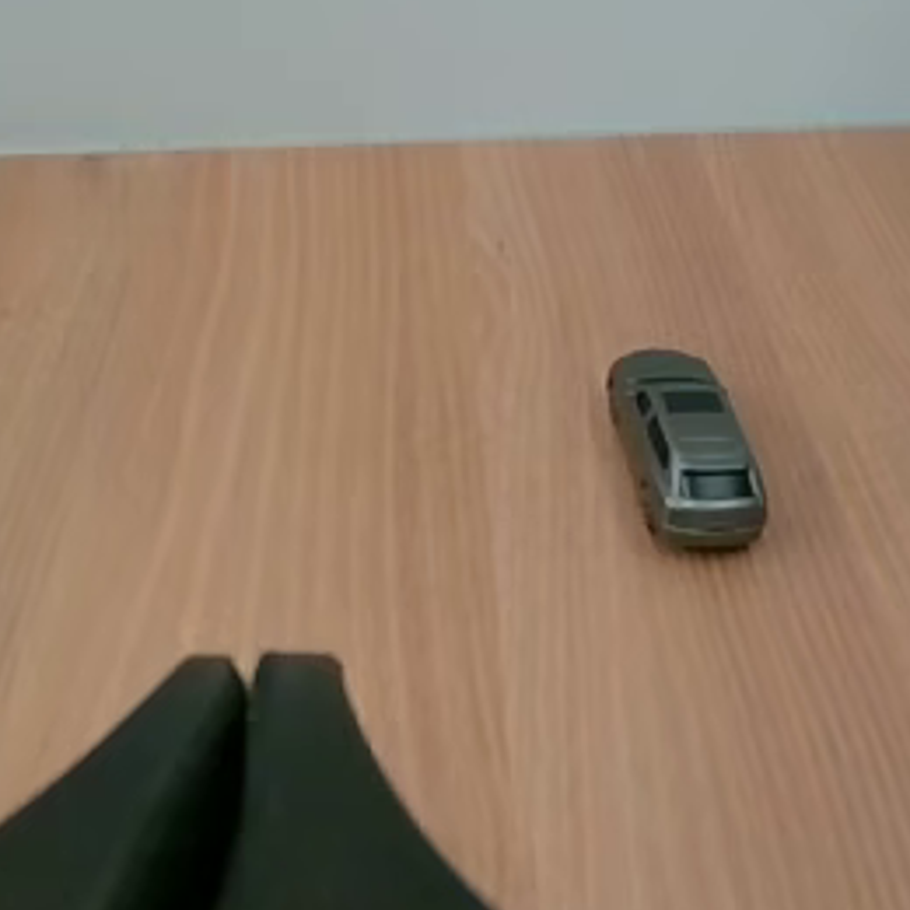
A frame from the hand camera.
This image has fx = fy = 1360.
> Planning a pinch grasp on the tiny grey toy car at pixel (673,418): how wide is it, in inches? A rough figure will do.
1 inch
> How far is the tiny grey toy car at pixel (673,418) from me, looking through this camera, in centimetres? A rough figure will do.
32 centimetres
